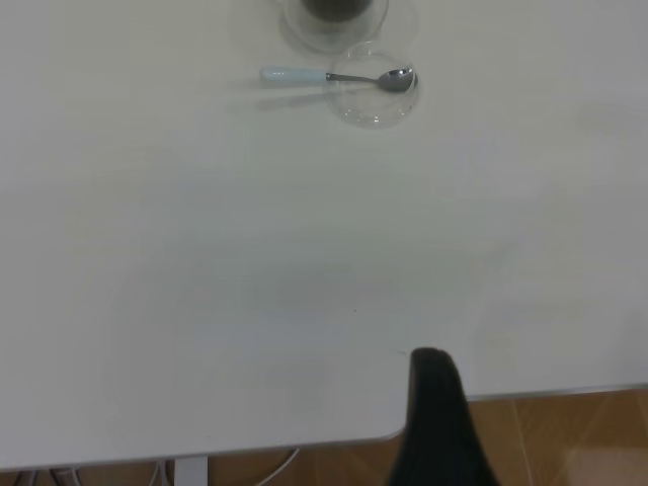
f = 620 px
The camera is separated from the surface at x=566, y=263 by 20.4 inches.
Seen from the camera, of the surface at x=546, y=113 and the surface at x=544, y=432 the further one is the surface at x=544, y=432.
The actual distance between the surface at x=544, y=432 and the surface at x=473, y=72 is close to 43.4 inches.
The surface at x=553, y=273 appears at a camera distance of 20.3 inches.
